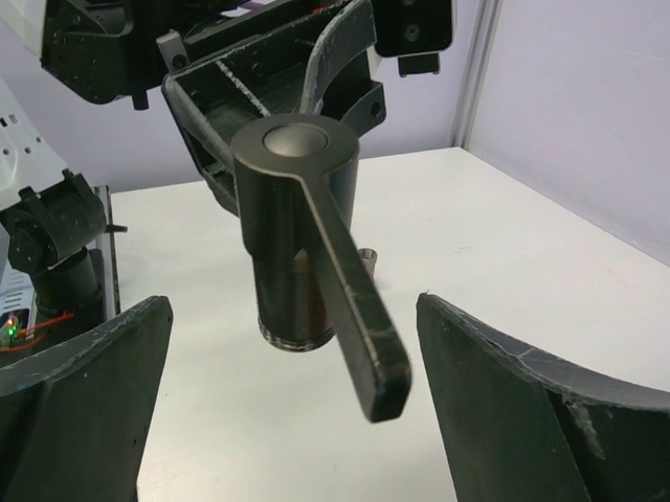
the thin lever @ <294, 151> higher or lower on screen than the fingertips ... higher
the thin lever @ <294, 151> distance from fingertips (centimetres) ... 6.4
